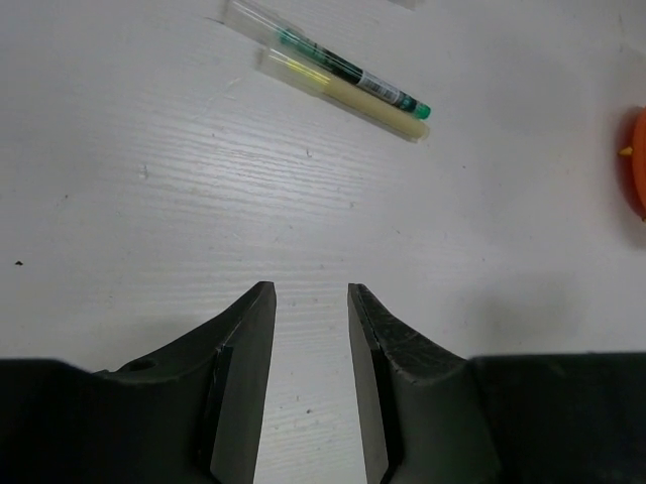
Q1. What's the depth of the spot at (x=259, y=222) in this frame?
(1) 44.7 cm
(2) 21.2 cm
A1. (2) 21.2 cm

Q2. Check: the spot at (x=332, y=238) nearer than 50 cm to camera?
(1) No
(2) Yes
A2. (2) Yes

Q3. Find the distance between the spot at (x=259, y=222) and the spot at (x=39, y=66).
(1) 3.5 cm
(2) 21.1 cm
(3) 11.6 cm
(4) 6.3 cm
A3. (3) 11.6 cm

Q4. Estimate the camera's range to the spot at (x=194, y=283).
(1) 4.2 cm
(2) 2.0 cm
(3) 9.1 cm
(4) 19.3 cm
A4. (4) 19.3 cm

